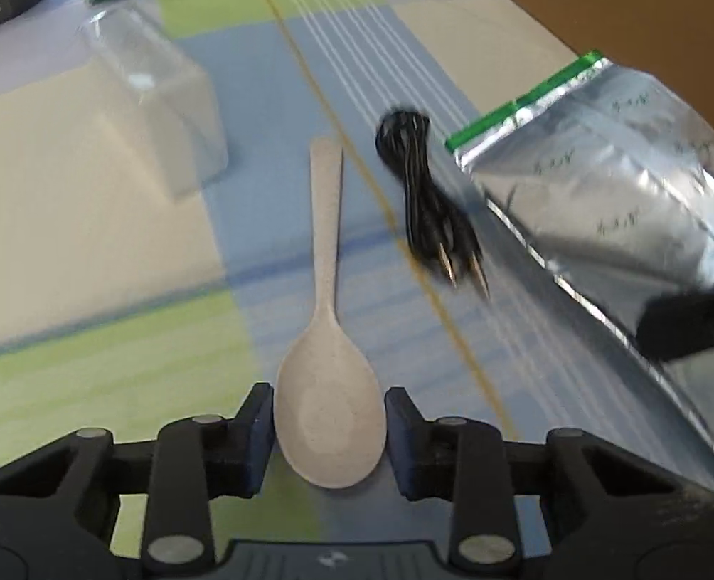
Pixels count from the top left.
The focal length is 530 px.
Query: Which is farther from the spot the photo was taken from, the spot at (359,470) or the spot at (354,134)? Reply in plain English.
Result: The spot at (354,134), it's more distant.
Query: At what distance from the camera does the spot at (210,361) appear? A rough figure will do. Reply in plain English.
Result: That's 18cm.
Query: depth of the spot at (149,383)
A rough figure will do. Reply in plain English.
Result: Roughly 17cm.
Query: Tell me the distance from the camera to the spot at (316,167). A rough figure will do. Reply in plain English.
Result: It's roughly 23cm from the lens.
Query: quick q: the spot at (31,71) under 53cm from the cam?
Result: Yes.
Query: Where along the depth axis is the spot at (596,519), counting from the camera? A rough figure will do. Reply in plain English.
Result: The spot at (596,519) sits about 7cm away.
Query: How much is the distance from the spot at (359,470) to the spot at (596,519)? A rough figure will do. Reply in plain English.
Result: I'd say 10cm.
